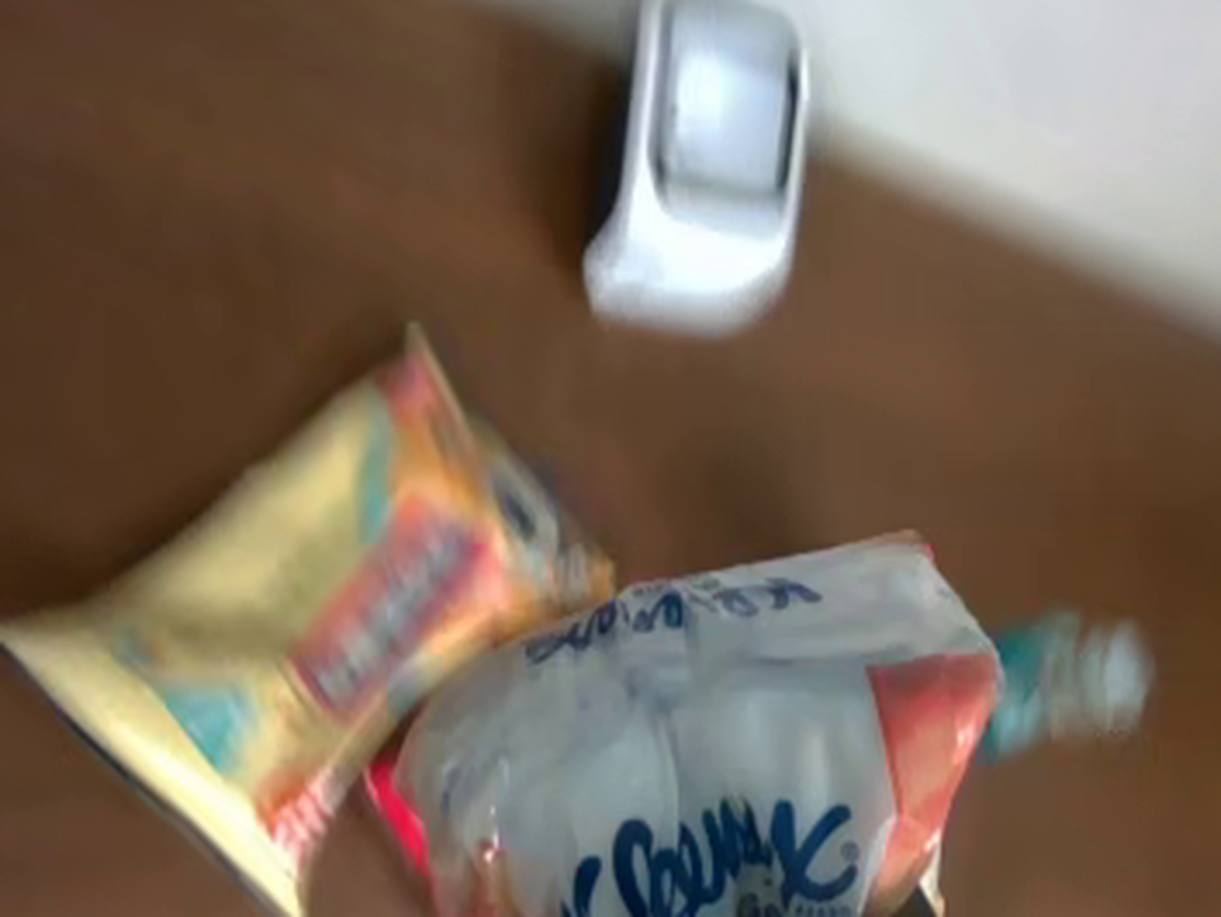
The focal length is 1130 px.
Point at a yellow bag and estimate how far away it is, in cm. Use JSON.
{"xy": [385, 551], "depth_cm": 42.7}
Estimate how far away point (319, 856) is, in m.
0.43
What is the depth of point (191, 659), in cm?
37.2
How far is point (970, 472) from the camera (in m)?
0.66
